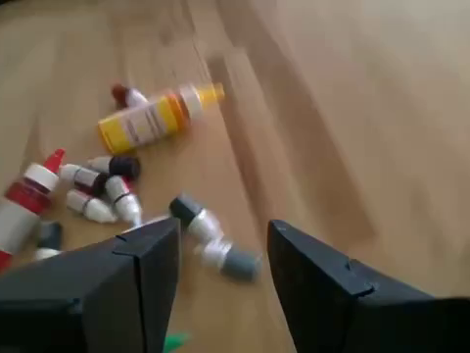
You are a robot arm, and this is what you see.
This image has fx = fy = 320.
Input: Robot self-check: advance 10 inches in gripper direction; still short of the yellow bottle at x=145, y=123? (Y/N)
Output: N
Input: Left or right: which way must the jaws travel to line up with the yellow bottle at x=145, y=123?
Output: Left
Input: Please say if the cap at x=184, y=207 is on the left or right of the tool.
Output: Left
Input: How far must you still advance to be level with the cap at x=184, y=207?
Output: 0.13 meters
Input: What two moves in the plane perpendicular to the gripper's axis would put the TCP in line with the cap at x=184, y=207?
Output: Left by 0.02 meters / down by 0.05 meters
